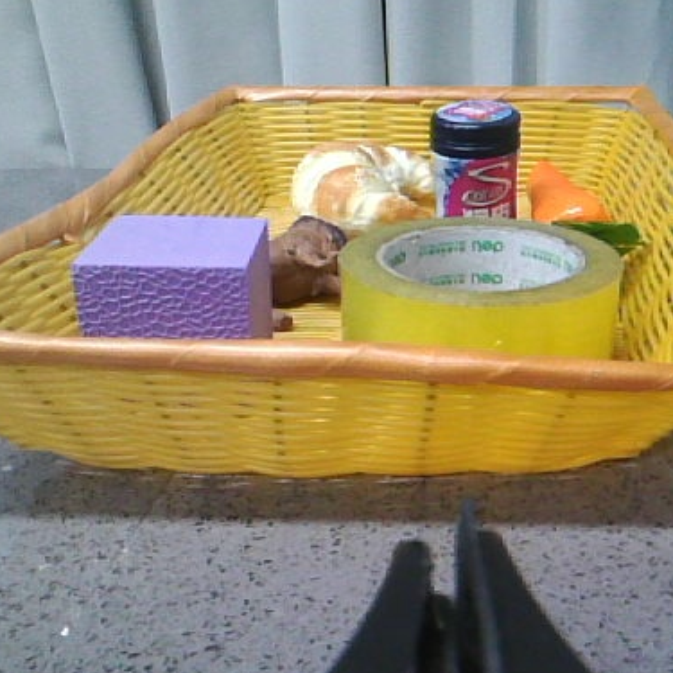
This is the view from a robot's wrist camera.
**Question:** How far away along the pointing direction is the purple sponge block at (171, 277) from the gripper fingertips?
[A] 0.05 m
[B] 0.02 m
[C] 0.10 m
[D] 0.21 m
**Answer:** [D] 0.21 m

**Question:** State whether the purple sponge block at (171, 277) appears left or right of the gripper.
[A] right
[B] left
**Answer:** [B] left

